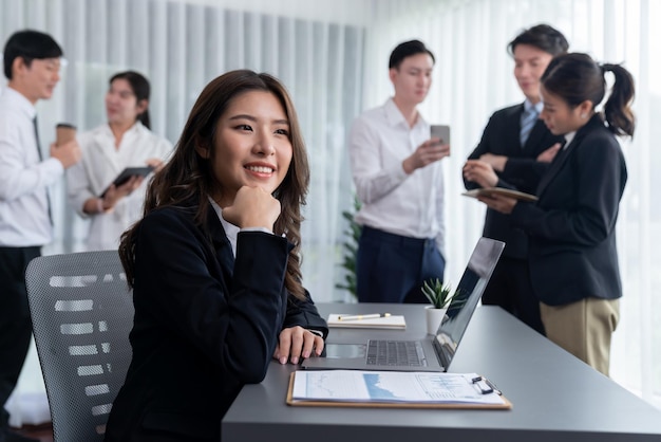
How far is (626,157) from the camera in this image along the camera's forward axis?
3.12m

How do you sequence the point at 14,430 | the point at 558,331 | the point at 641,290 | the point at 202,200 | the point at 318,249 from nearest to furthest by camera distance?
the point at 202,200 < the point at 558,331 < the point at 641,290 < the point at 14,430 < the point at 318,249

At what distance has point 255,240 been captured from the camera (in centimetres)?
138

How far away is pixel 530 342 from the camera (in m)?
1.79

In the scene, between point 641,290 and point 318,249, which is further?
point 318,249

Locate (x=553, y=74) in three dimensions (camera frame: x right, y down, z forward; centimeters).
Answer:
(84, -55, 269)

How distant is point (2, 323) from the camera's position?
3311 mm

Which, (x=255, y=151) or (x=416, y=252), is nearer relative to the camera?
(x=255, y=151)

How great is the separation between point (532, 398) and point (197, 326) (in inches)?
24.3

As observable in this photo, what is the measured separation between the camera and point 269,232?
1.42 m

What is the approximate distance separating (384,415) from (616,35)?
2638 millimetres

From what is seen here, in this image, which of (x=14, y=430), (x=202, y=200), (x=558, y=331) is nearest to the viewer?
(x=202, y=200)

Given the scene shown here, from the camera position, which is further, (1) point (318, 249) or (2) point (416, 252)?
(1) point (318, 249)

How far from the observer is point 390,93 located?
16.0ft

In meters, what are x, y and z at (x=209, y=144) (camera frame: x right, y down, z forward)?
(-0.27, -0.17, 1.61)

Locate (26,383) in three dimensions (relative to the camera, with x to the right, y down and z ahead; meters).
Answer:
(-1.78, 0.95, 4.17)

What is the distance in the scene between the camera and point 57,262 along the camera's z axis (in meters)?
1.65

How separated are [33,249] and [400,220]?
1.79 meters

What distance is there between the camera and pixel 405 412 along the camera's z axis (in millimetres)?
1151

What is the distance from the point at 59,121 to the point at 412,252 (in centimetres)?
221

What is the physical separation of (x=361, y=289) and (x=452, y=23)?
6.11ft

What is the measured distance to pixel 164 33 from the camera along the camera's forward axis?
439 centimetres

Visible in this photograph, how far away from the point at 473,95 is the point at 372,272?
1.38 meters
